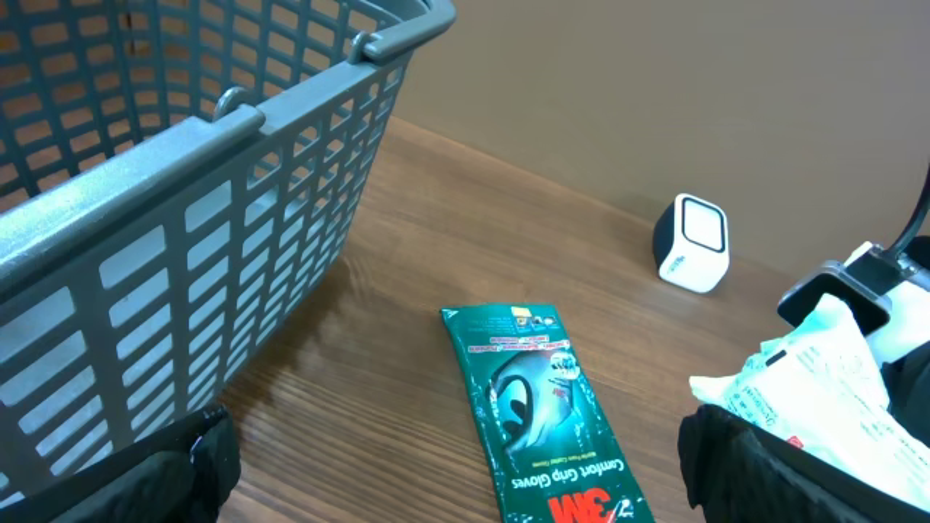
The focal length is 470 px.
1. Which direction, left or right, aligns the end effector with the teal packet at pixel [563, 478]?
Right.
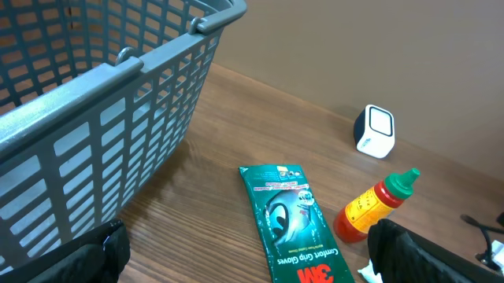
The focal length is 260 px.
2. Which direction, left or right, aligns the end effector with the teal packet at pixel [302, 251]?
Right.
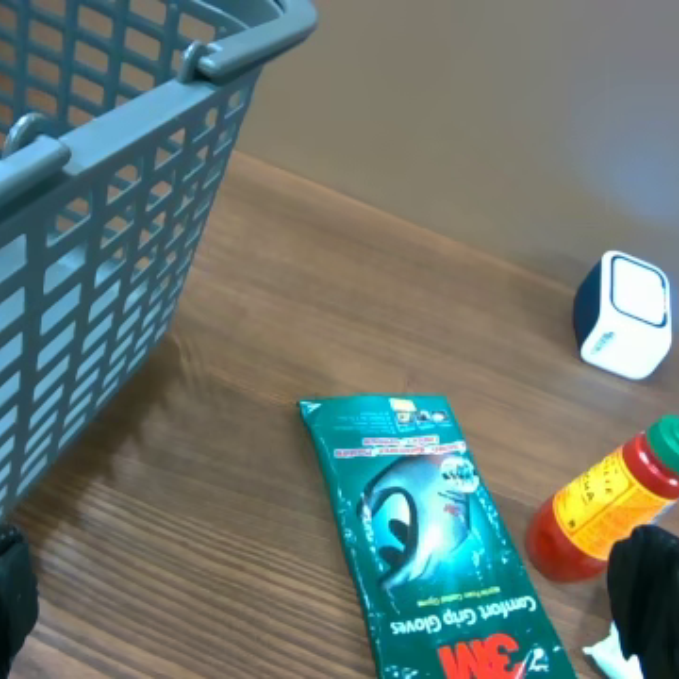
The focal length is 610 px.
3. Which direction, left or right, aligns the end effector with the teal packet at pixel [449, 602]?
Right.
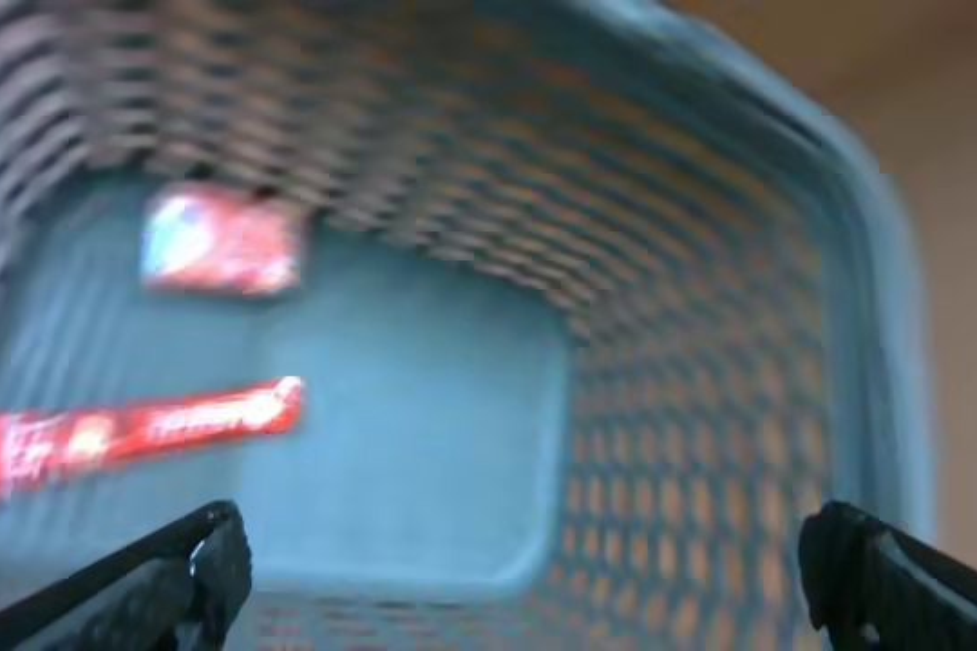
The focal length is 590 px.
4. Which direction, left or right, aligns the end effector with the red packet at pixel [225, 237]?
Left.
